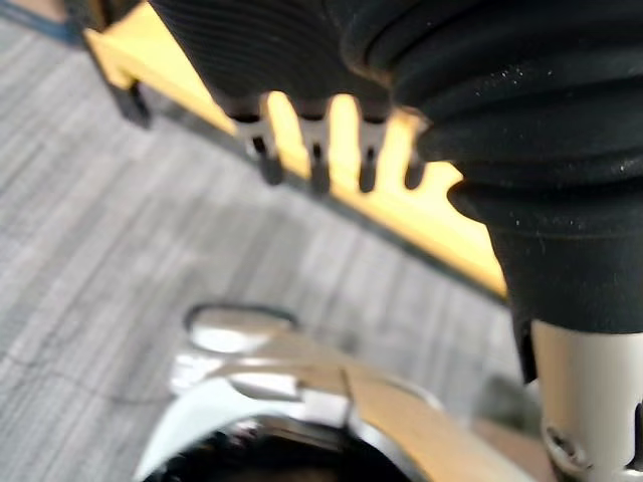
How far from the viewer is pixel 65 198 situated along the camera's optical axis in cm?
51.1

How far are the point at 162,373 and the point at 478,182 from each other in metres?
0.570

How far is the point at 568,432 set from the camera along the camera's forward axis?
116mm

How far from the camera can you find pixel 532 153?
0.051m

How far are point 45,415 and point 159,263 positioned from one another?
0.262 m

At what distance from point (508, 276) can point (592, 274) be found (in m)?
0.017

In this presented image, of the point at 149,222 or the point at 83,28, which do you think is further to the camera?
the point at 149,222

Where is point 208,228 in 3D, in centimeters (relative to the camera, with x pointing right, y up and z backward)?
(-23.2, 4.4, -57.2)

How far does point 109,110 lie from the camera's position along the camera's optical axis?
1.838 feet

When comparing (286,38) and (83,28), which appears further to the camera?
(83,28)

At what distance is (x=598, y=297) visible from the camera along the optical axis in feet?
0.208

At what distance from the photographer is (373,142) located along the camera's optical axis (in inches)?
5.34

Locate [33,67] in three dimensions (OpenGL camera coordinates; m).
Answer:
(-0.533, 0.330, -0.533)

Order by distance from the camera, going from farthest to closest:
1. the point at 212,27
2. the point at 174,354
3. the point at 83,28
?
the point at 174,354, the point at 83,28, the point at 212,27

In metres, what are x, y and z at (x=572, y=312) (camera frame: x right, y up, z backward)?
(0.055, -0.014, -0.070)

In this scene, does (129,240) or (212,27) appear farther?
(129,240)

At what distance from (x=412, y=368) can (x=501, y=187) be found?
0.636 m

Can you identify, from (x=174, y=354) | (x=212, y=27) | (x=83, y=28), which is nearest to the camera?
(x=212, y=27)

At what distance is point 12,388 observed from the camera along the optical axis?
431 mm

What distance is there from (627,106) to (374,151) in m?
0.107

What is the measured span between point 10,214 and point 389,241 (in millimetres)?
675

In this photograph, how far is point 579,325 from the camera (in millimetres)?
70

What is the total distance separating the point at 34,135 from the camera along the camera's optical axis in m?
0.513
